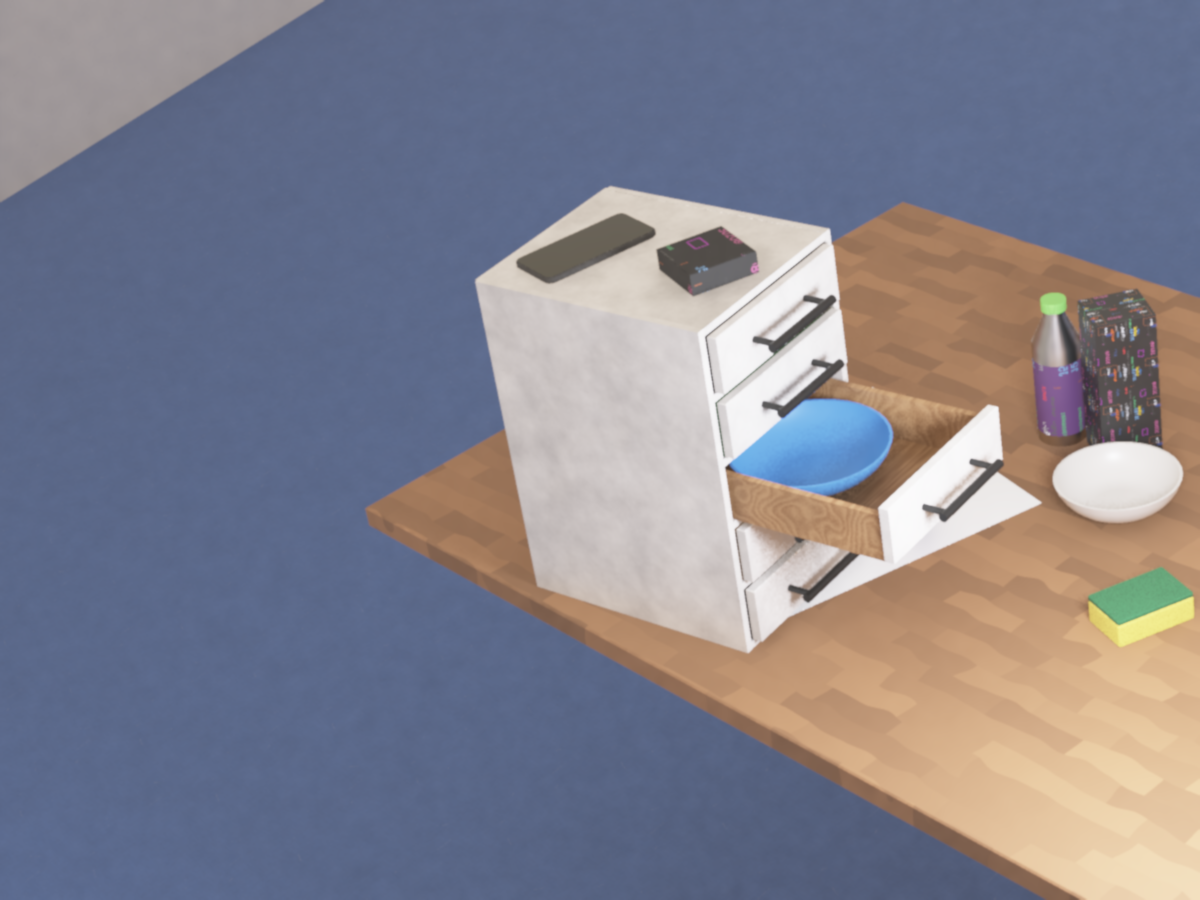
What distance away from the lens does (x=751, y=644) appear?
9.456ft

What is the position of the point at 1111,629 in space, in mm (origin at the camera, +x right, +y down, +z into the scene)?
(553, 194, 2786)

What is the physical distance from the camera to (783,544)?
2868 mm

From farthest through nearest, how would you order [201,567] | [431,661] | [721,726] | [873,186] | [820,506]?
[873,186]
[201,567]
[431,661]
[721,726]
[820,506]

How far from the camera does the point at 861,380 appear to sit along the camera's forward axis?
11.004ft

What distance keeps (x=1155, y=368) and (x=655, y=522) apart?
2.088ft

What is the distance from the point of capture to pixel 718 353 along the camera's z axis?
2686 mm

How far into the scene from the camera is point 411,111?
257.45 inches

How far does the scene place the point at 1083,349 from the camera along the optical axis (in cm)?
306.3

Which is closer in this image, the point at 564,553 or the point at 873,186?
the point at 564,553

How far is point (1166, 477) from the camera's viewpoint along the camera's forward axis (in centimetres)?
301.3

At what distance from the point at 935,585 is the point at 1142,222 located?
2673 millimetres

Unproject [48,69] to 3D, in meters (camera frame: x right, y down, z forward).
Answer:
(-1.393, -0.961, 6.506)

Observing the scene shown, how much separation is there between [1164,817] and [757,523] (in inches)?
21.18

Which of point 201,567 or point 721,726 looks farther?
point 201,567

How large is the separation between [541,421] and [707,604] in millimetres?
278

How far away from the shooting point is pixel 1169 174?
5588 mm
